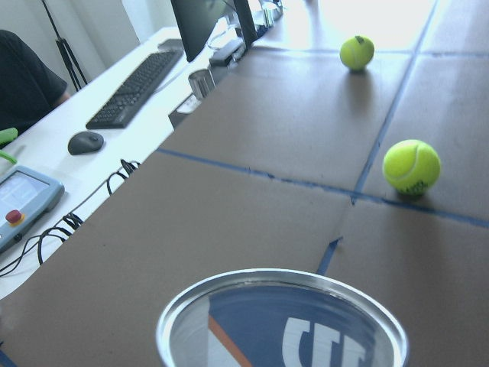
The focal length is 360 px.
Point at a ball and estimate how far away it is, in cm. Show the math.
Position in the image: (411, 168)
Edges: (392, 146), (431, 186)
Size in the image = √((431 − 392)² + (186 − 146)²) = 56 px
Actual size ≈ 6.9 cm
Distance = focal length × actual size / size in the image = 360 × 6.9 / 56 = 44.4 cm
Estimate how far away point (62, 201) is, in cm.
83.0
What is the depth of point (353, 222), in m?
0.469
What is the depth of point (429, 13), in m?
0.846
